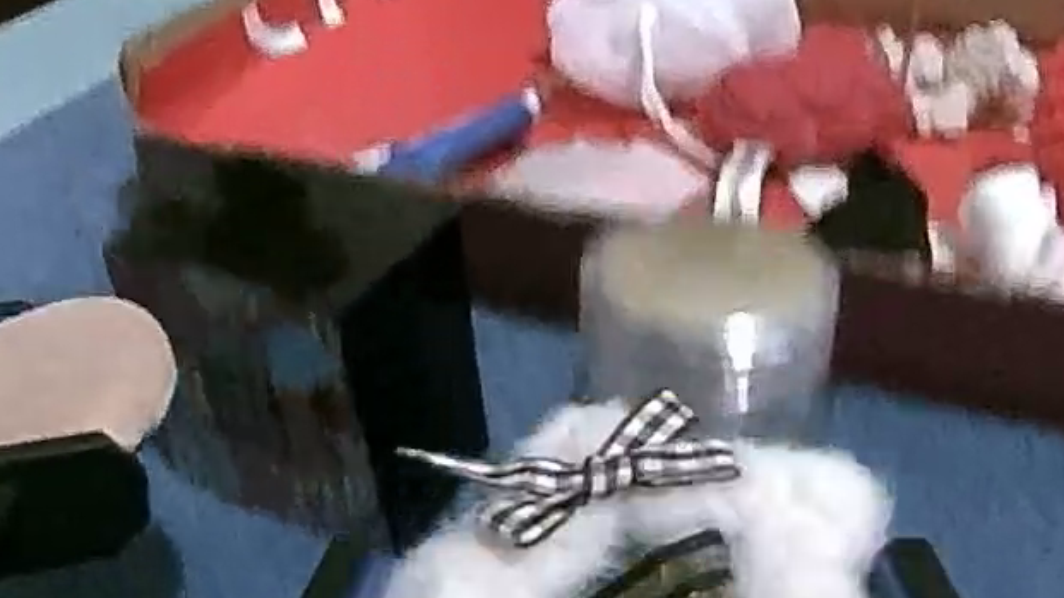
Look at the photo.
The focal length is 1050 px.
The width of the red plush at column 828, row 100 is 39 mm.
